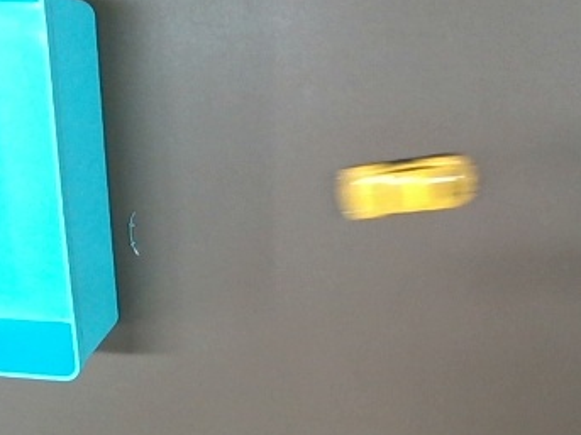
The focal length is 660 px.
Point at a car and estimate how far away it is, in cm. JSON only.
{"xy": [407, 187], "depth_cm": 59.9}
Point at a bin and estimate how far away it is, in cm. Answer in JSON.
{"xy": [92, 183], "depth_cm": 58.6}
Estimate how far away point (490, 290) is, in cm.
62.1
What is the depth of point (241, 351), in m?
0.652
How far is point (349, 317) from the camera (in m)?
0.636
